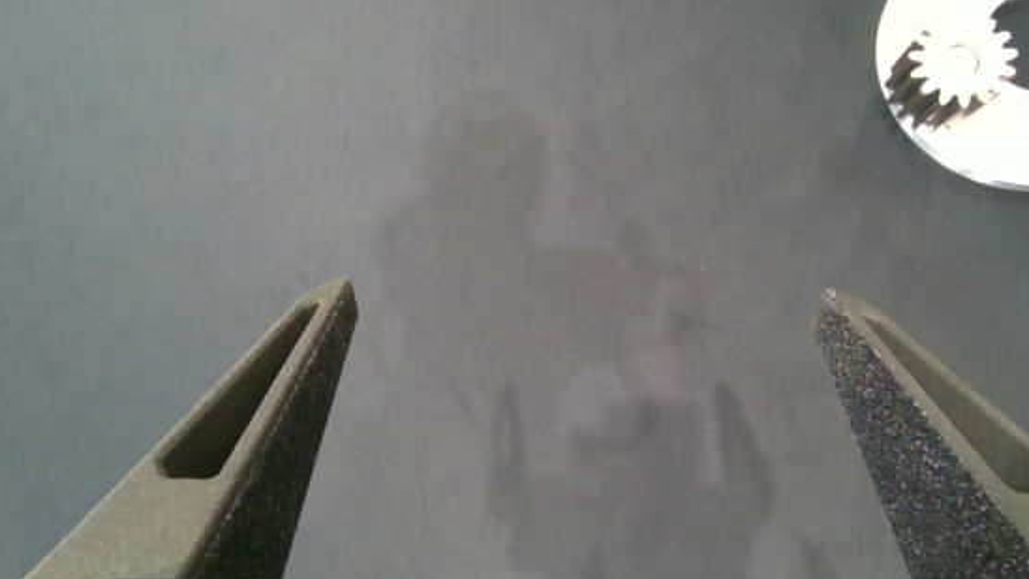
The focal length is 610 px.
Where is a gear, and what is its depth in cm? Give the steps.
Position in the image: (954, 70)
Edge pixels: (929, 31), (973, 110)
Apparent size = sqrt((973 - 929)^2 + (110 - 31)^2) = 90 px
Actual size ≈ 3.8 cm
Distance from the camera = focal length * actual size / apparent size = 610 * 3.8 / 90 = 25.8 cm
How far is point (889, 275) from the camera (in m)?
0.280
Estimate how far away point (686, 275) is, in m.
0.293
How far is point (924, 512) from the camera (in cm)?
8.8
